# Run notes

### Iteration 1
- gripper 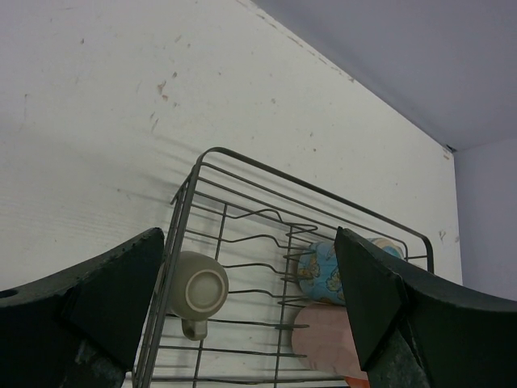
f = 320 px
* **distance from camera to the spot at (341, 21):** 565 mm
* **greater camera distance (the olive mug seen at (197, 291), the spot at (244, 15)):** the spot at (244, 15)
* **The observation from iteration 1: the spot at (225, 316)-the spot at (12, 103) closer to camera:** the spot at (12, 103)

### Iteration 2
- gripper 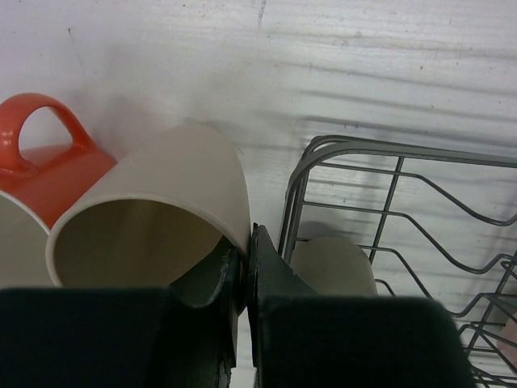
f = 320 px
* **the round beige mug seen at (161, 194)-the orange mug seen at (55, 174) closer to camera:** the round beige mug
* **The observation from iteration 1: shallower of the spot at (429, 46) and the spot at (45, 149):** the spot at (45, 149)

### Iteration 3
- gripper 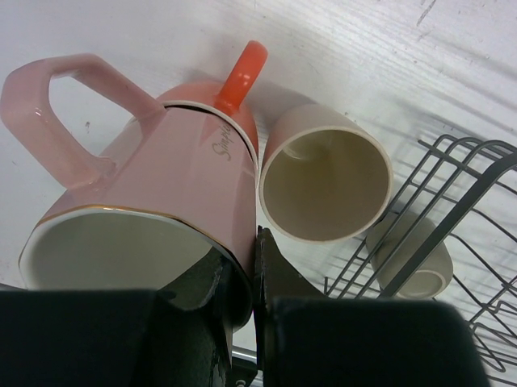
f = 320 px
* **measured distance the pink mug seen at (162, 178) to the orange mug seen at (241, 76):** 95 mm
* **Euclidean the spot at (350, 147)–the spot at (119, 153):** 170 mm

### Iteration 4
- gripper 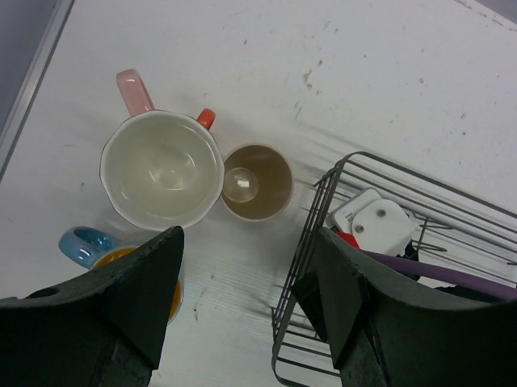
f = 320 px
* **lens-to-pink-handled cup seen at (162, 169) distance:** 249 mm
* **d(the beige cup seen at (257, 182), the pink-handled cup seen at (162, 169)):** 182 mm
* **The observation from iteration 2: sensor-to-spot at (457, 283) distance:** 276 mm

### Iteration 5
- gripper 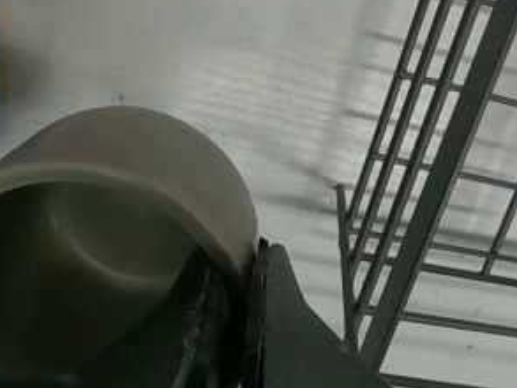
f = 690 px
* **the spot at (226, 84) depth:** 250 mm
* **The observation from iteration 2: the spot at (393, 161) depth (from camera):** 234 mm
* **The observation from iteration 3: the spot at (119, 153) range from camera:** 117 mm
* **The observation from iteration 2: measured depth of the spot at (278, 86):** 215 mm
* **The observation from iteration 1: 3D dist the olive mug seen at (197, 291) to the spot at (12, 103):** 255 mm
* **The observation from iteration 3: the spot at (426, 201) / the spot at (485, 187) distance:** 138 mm
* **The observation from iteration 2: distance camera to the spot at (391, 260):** 268 mm
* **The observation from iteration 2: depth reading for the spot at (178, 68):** 212 mm
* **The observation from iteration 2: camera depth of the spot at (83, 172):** 192 mm
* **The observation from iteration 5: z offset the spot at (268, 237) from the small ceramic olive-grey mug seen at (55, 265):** 104 mm
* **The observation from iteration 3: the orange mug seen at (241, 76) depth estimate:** 178 mm
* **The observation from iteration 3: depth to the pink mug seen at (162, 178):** 109 mm
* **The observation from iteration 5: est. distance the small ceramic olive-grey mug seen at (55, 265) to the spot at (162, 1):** 105 mm
